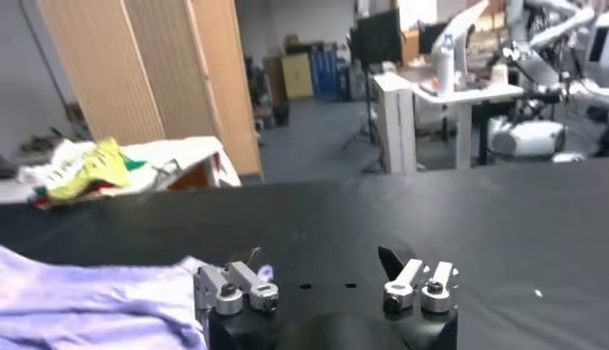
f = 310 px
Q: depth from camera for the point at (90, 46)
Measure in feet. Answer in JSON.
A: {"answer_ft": 7.1}
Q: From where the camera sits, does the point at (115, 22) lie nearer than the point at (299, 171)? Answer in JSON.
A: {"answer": true}
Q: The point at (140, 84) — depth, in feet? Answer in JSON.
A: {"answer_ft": 7.7}
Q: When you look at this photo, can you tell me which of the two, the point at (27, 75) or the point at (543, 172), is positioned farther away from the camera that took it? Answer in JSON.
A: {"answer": "point at (27, 75)"}
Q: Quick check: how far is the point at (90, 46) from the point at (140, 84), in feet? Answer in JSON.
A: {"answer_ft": 1.2}
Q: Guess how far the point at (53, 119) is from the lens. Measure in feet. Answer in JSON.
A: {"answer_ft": 12.1}
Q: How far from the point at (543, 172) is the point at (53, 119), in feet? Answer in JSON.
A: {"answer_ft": 15.4}
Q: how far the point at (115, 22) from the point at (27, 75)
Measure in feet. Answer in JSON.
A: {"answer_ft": 7.5}
